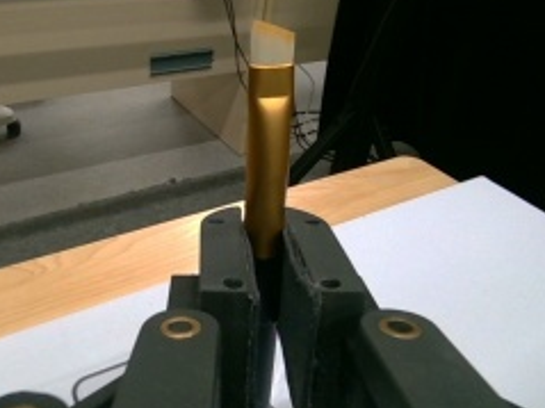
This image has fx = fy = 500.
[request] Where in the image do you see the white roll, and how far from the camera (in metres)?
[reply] I don't see the white roll anywhere in the frame.
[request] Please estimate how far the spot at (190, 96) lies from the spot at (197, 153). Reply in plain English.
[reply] approx 0.38 m
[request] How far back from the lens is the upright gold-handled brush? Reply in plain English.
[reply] 0.10 m, roughly.
